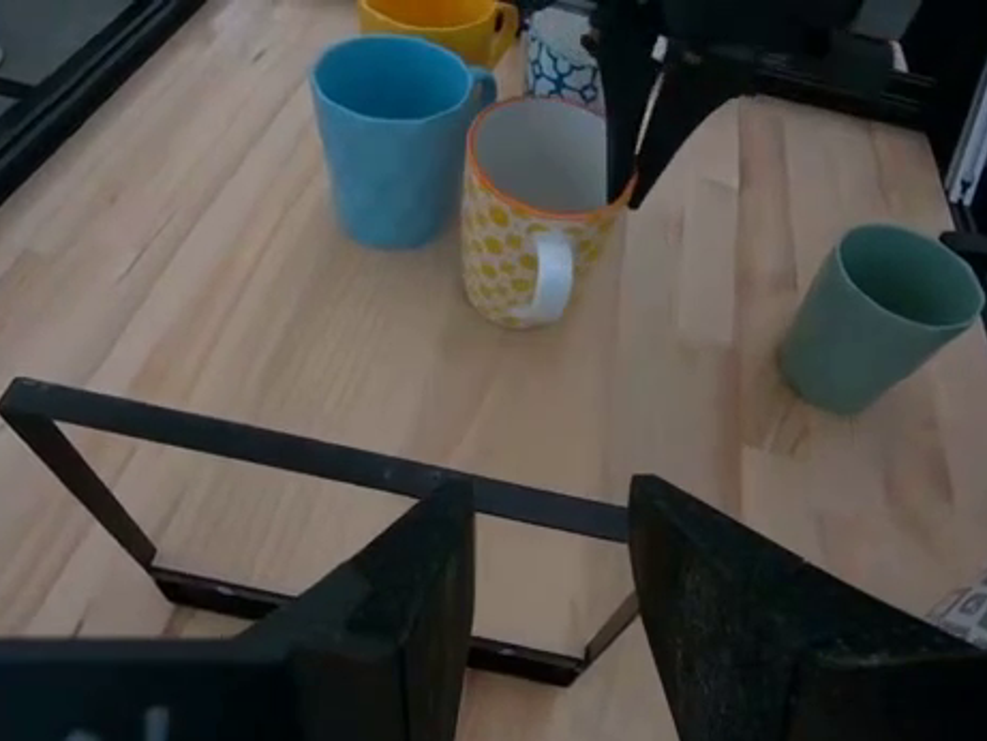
Q1. With a tolerance of 0.5 inches, is the gripper pointed at the yellow-dotted ceramic mug? Write 1 for yes and 0 for no.
A1. 0

Q2. Estimate the camera's range to the yellow-dotted ceramic mug. Measure in inches. Roughly is fine. Spell it out.
A2. Twelve inches

